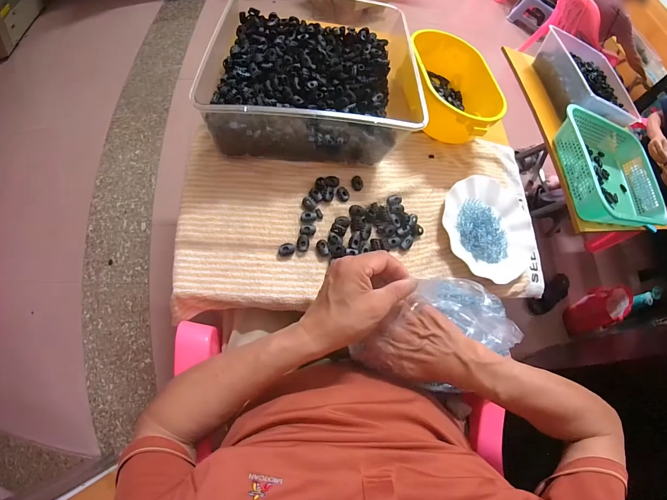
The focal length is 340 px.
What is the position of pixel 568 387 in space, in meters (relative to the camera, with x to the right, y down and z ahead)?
(0.261, 0.168, 0.298)

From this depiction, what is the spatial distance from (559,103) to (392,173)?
610 mm

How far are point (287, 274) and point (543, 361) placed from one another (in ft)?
3.734

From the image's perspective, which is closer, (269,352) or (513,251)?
(269,352)

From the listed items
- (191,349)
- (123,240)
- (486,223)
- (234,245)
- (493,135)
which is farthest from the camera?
(123,240)

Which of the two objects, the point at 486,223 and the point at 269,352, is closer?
the point at 269,352

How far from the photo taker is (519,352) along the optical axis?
43.44 inches

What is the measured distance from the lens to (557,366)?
1.070 m

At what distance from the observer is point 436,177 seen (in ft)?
1.816

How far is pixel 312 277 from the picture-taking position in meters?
0.458

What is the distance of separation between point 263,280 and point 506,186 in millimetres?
463

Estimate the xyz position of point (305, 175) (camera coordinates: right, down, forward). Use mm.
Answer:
(-43, -110, 493)

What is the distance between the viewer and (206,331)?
0.409 m

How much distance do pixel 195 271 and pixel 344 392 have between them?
0.806ft

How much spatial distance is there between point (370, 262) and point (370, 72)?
0.354 m

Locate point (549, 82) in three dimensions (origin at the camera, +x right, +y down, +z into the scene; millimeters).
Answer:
(603, -478, 734)

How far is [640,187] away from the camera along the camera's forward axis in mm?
680

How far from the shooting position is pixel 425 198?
53.1 centimetres

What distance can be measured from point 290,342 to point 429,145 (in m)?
0.419

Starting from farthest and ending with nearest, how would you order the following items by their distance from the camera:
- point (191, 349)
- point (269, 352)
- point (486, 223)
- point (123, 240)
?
point (123, 240), point (486, 223), point (191, 349), point (269, 352)

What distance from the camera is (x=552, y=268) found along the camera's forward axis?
1.184 meters

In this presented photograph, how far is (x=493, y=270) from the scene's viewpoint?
1.632 ft

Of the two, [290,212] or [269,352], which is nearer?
[269,352]
